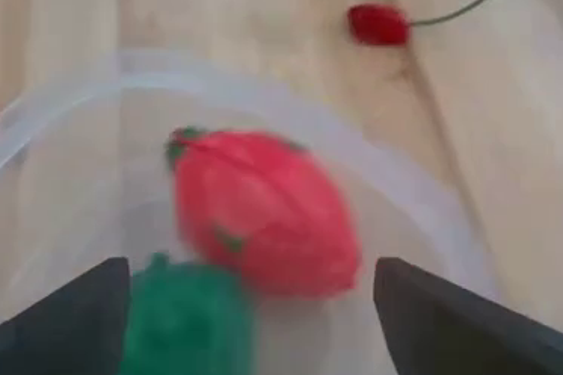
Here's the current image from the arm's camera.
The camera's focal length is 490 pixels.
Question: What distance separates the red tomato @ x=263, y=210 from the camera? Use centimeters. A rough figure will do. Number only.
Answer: 14

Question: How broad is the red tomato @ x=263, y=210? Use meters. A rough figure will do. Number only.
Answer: 0.05

